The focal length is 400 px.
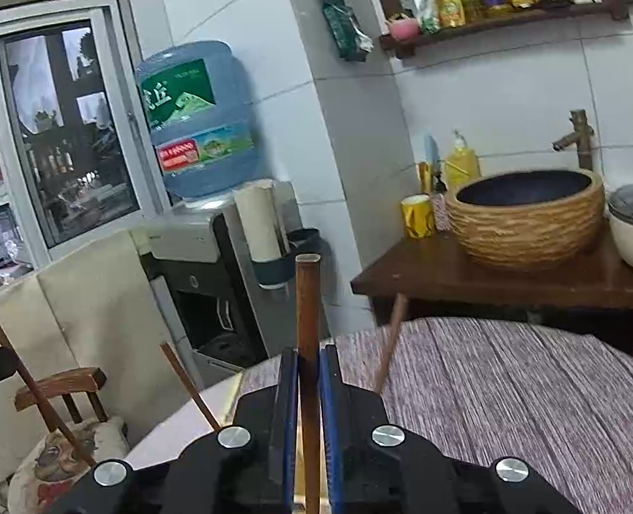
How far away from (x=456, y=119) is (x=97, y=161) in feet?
3.48

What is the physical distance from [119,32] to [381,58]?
80.3cm

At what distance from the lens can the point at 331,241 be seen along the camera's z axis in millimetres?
1043

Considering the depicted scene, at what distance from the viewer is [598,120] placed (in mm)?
827

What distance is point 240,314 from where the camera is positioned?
941 mm

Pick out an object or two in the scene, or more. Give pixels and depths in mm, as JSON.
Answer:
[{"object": "wooden side table", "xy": [522, 284], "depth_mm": 710}, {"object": "round table", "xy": [535, 409], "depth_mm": 417}]

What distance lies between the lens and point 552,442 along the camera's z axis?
14.11 inches

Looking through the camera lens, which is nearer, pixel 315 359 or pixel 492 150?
pixel 315 359

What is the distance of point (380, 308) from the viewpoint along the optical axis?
1.03m

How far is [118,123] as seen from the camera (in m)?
1.02

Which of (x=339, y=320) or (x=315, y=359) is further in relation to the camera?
(x=339, y=320)

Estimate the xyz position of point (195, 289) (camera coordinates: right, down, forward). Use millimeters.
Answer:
(-313, 84, 1012)

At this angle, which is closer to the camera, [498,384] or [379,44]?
[498,384]

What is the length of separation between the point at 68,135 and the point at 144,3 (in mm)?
494

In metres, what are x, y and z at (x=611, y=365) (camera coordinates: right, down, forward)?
(0.402, 0.147, 0.424)

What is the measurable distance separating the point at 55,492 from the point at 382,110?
1241 mm

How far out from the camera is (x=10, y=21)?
0.71m

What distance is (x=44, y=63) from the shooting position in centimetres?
86.0
